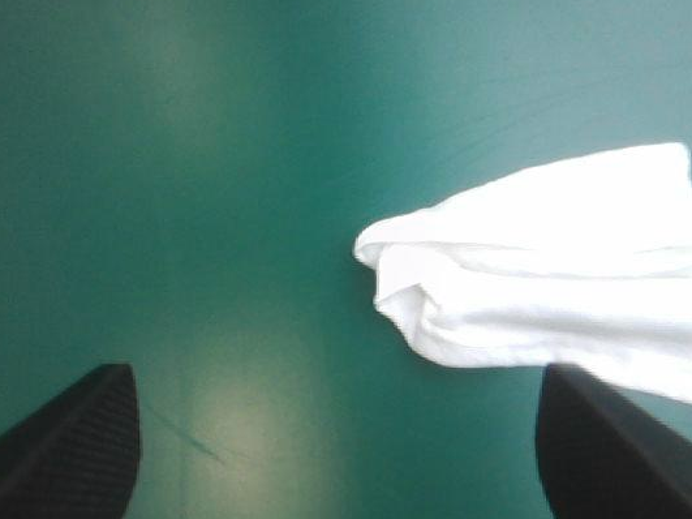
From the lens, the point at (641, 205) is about 11in away.
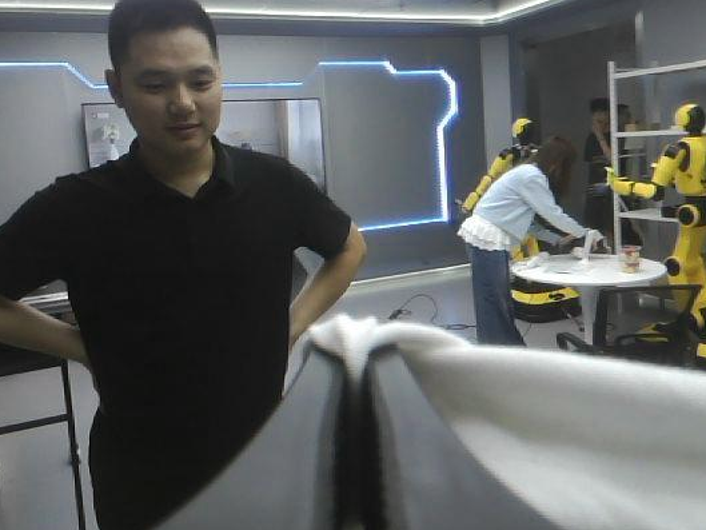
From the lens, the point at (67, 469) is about 134in away.
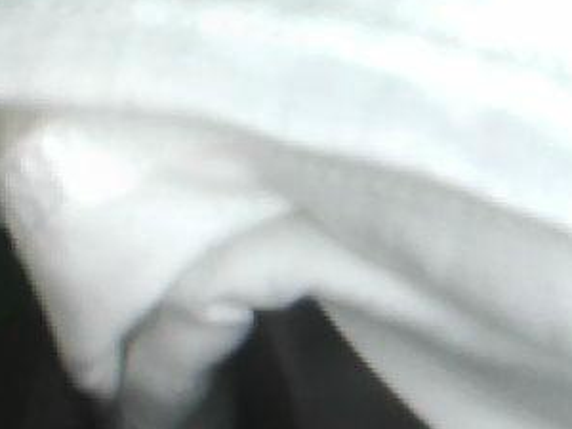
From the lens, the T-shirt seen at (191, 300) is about 4in away.
